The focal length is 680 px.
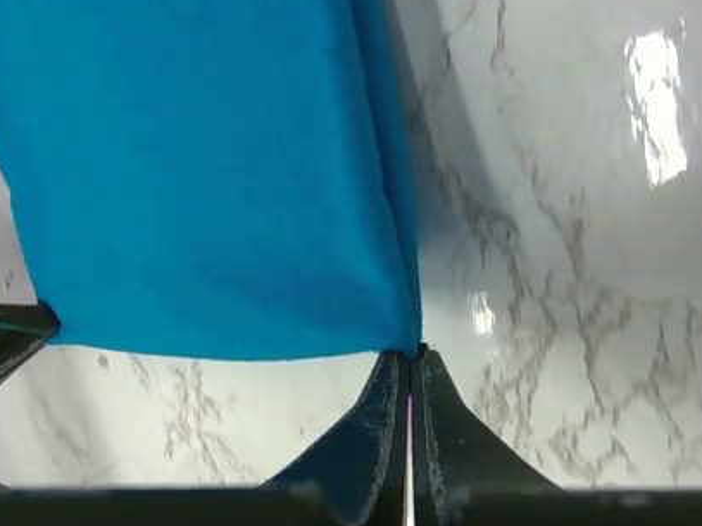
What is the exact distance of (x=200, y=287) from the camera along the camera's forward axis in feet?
0.72

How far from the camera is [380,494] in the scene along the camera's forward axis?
73 mm

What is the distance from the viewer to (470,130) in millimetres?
147

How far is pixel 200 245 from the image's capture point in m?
0.21

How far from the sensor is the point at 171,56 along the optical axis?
0.19 m

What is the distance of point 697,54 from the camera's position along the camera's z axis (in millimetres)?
110

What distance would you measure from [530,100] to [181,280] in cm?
13.5

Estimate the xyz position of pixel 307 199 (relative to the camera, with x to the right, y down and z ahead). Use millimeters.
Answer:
(-10, -16, 169)

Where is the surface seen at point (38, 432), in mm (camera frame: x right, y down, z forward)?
(-200, 109, 453)

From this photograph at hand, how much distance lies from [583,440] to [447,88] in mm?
88

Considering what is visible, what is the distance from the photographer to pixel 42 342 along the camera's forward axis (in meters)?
0.31

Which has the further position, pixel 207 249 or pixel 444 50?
pixel 207 249

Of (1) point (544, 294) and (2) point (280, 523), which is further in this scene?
(1) point (544, 294)

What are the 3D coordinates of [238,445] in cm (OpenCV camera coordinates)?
(-4.4, 7.3, 27.3)

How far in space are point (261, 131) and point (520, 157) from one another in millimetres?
68

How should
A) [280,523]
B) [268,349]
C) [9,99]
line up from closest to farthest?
[280,523]
[268,349]
[9,99]

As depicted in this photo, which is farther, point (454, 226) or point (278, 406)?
point (278, 406)

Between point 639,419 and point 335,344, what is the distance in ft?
0.26

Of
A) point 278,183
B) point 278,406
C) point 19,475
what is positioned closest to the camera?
point 278,183

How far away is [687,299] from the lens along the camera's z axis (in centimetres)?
12.5

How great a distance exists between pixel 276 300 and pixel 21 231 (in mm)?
165

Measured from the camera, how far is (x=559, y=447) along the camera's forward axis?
0.16 metres

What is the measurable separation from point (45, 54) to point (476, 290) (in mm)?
174
